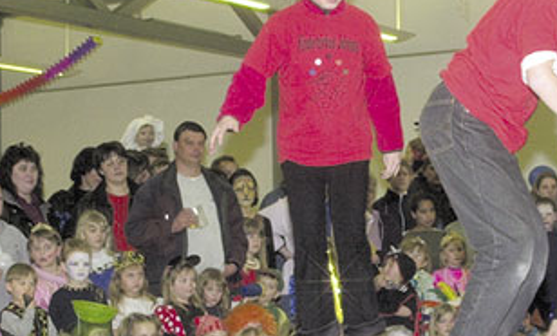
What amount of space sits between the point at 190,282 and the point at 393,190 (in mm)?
4095

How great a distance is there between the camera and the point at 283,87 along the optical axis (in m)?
6.04

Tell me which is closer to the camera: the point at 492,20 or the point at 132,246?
the point at 492,20

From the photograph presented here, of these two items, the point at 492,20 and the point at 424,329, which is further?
the point at 424,329

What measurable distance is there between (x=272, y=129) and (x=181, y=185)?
389 inches

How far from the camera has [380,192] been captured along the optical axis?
63.6 ft

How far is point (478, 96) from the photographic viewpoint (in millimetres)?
4780

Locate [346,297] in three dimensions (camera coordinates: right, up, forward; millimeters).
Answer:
(297, -569, 5974)

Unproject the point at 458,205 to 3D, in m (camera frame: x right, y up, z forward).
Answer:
(0.64, -0.13, 4.80)

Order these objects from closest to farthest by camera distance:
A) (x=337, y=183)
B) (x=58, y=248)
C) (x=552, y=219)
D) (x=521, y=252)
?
(x=521, y=252) → (x=337, y=183) → (x=58, y=248) → (x=552, y=219)

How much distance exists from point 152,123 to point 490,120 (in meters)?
8.67

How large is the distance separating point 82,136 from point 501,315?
18.1m

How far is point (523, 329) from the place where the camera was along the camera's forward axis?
11458 millimetres

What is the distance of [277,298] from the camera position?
11084 mm

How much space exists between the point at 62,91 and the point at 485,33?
18.3m

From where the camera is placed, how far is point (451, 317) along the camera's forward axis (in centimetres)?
1083

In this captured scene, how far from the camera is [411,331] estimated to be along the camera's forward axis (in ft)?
36.3

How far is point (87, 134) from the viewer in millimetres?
22268

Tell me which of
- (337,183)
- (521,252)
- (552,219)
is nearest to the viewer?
(521,252)

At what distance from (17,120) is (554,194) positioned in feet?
41.1

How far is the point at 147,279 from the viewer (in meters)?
10.2

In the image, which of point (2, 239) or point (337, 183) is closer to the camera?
point (337, 183)

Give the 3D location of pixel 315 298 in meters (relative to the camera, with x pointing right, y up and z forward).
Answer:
(0.16, -0.57, 5.91)
